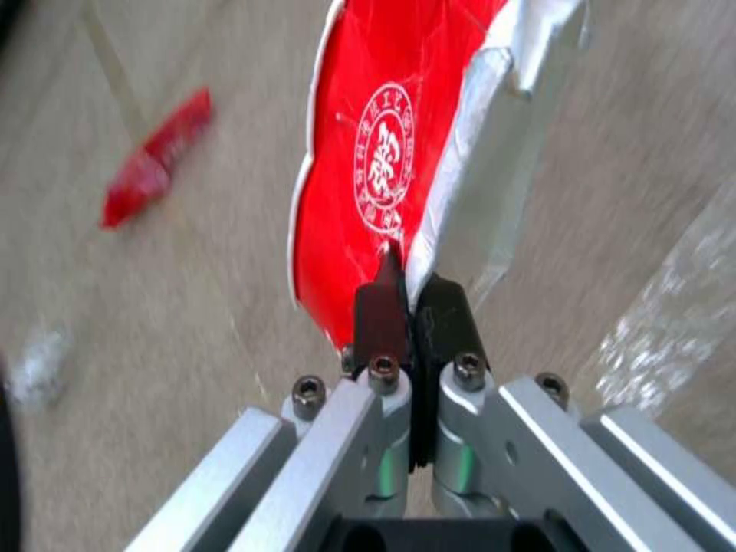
> the red scrap at x=154, y=160 vs the surface at x=271, y=392, which is further away
the red scrap at x=154, y=160
> Which one is more distant from the lens: the surface at x=47, y=483 or the surface at x=211, y=248?
the surface at x=47, y=483
> What distance is the surface at x=149, y=149 from the camera at?
537 millimetres
> Which object, the surface at x=73, y=33 or the surface at x=285, y=89, has more distance to the camera?
the surface at x=73, y=33
> What's the camera's distance to the surface at x=37, y=213?
844 millimetres
> How much distance lies between the surface at x=271, y=392 and the surface at x=37, y=213, point to point?
840 millimetres
> Any idea how far the surface at x=285, y=89 is from the red scrap at x=154, y=160?
225 millimetres
